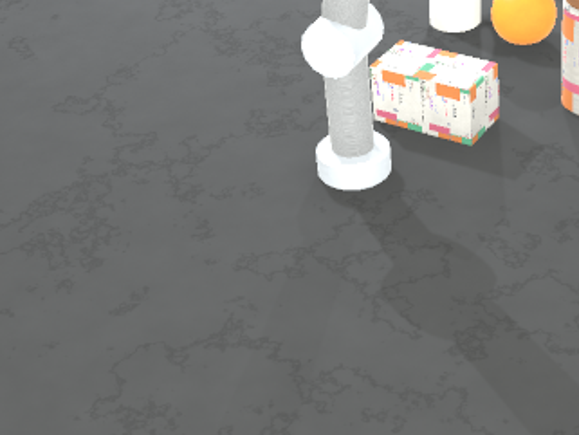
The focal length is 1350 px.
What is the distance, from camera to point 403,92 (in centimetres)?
155.9

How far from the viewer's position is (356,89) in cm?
143.6

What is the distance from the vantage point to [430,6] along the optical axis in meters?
1.77

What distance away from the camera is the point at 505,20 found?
1.68m

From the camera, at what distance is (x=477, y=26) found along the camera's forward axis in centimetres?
177.6
